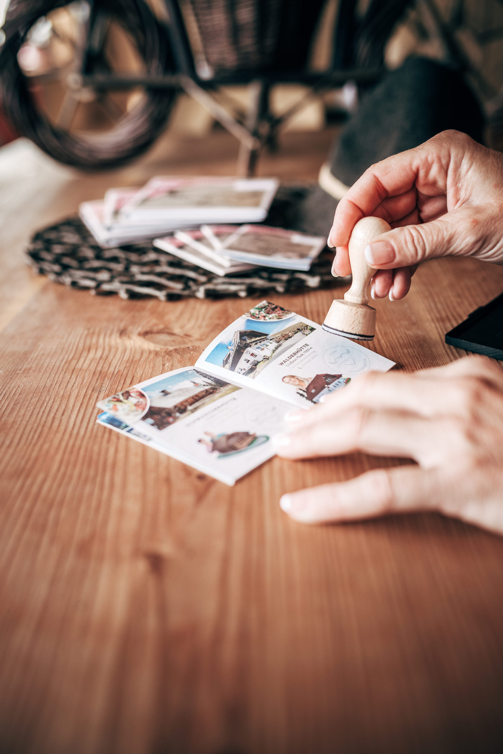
- Is the wooden stamp nearer to the camera than the woven placemat, or the other way round? Tell me briefly.
- The wooden stamp is the nearer one.
- How far away does point 352,586 sit from the point where this was shot? Tell me briefly.
- Close to 0.284 meters.
- Estimate the distance between the camera and point 204,550. Tell me briefly.
- Looks like 0.299 meters.
